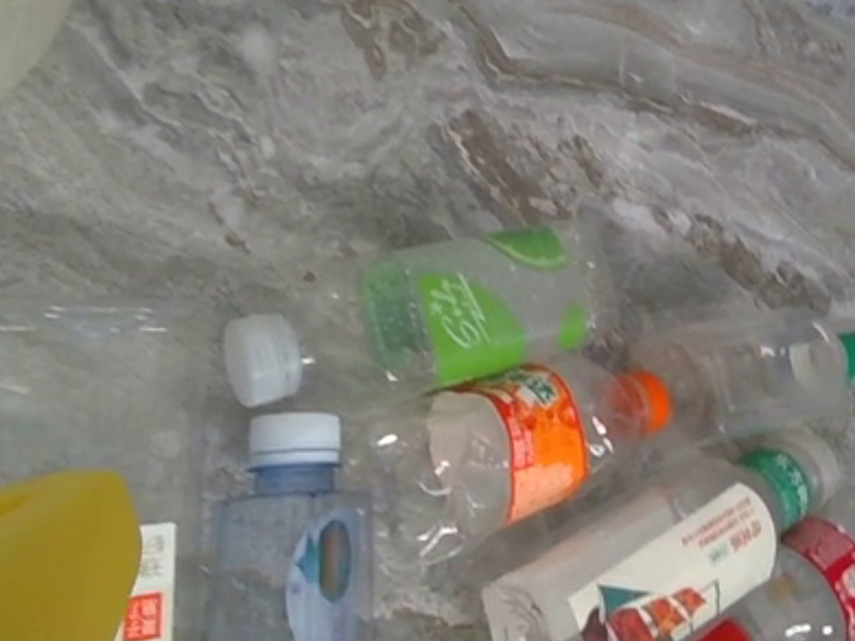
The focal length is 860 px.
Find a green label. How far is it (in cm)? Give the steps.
Position in the image: (779, 469)
Opposite edges: (762, 448), (800, 517)
Apparent size = √((800 - 762)² + (517 - 448)²) = 79 px
True size ≈ 3.6 cm
Depth = focal length × true size / apparent size = 860 × 3.6 / 79 = 39.2 cm
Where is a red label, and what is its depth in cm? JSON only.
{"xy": [816, 537], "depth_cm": 41.9}
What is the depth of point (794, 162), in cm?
57.2
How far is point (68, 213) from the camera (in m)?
0.320
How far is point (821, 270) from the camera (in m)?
0.553
